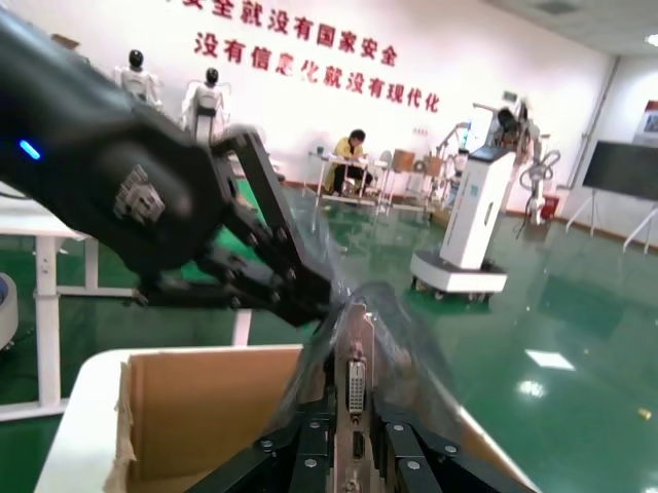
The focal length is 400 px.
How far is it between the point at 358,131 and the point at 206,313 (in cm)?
433.2

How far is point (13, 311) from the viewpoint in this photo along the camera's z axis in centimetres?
154.8

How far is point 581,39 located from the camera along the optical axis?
266.70 inches

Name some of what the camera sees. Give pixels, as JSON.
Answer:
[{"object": "mostly hidden dark graphics card", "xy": [355, 388]}]

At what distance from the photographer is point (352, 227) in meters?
4.92

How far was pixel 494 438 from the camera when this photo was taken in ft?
5.69

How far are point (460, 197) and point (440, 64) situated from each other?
4210 mm

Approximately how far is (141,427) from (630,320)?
4143mm

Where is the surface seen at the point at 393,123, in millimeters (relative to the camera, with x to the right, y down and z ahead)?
(996, -2014, 6459)

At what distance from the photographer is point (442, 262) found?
10.462 feet

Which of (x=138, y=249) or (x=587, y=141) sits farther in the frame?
(x=587, y=141)

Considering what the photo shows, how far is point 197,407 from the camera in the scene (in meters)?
0.44

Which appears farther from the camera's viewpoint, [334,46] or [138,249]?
[334,46]

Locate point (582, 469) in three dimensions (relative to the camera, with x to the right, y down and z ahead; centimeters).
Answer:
(103.3, 90.9, 163.7)

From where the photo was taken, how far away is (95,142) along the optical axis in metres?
0.18

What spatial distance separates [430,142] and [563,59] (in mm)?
2839

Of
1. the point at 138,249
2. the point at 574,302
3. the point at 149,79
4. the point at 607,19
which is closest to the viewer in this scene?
the point at 138,249

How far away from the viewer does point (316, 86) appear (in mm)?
6014
